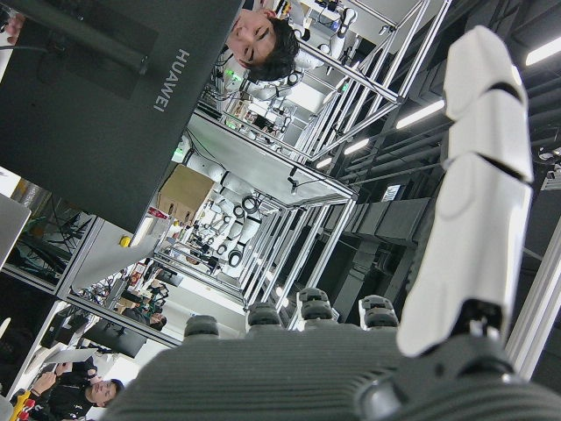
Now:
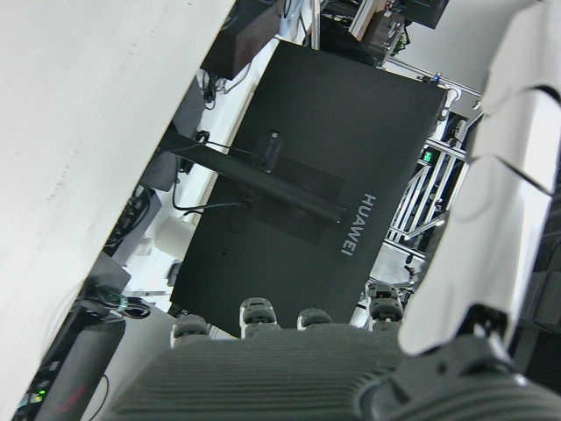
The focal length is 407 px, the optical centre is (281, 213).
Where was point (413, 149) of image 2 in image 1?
[229, 6]
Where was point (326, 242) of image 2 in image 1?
[139, 97]
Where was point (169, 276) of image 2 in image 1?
hidden
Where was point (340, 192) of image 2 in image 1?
[154, 46]
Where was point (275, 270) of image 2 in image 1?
[88, 124]
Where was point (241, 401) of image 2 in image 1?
moved
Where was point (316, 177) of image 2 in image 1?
[130, 28]
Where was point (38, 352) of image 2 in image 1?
out of view
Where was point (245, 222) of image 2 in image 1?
[57, 73]
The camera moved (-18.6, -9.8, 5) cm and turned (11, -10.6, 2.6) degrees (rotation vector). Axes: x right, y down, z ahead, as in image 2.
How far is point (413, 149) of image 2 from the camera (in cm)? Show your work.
In image 1: (229, 6)
Lens distortion: small
Corrected for the turn = (229, 6) rotated by (-11, 10.6, -2.6) degrees = (299, 99)
Shift in x = 299 - 413 = -114 px
Pixels from centre = 299 - 281 = 18 px
Depth = (focal length * move right - pixels from centre * move ahead) / shift = (407 * (-18.6) - 18 * 5) / (-114) = (-7570.2 - 90) / (-114) = -7660.2 / (-114) = 67.2 cm
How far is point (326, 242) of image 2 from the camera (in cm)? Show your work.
In image 1: (139, 97)
Lens distortion: small
Corrected for the turn = (139, 97) rotated by (-11, 10.6, -2.6) degrees = (220, 186)
Shift in x = 220 - 326 = -106 px
Pixels from centre = 220 - 281 = -61 px
Depth = (focal length * move right - pixels from centre * move ahead) / shift = (407 * (-18.6) - (-61) * 5) / (-106) = (-7570.2 - (-305)) / (-106) = -7265.2 / (-106) = 68.5 cm
